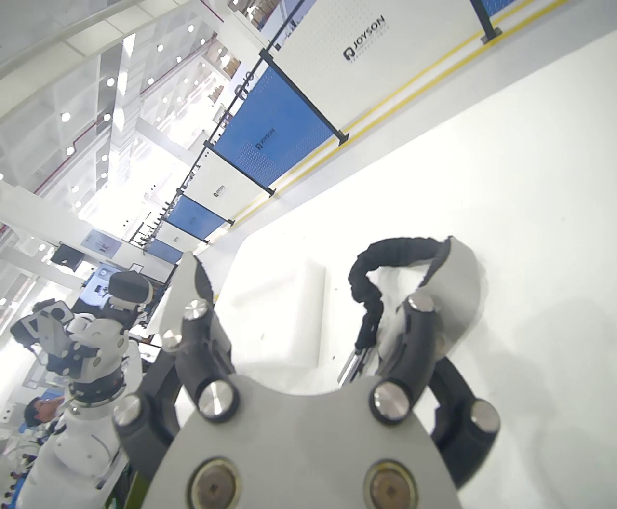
point (551, 283) observed depth ... 17.0 centimeters
Euclidean point (553, 332)–point (325, 93) ... 256.6 centimeters
camera range to point (313, 103) ... 231.2 centimeters
measured depth of point (106, 403) ... 28.3 centimeters
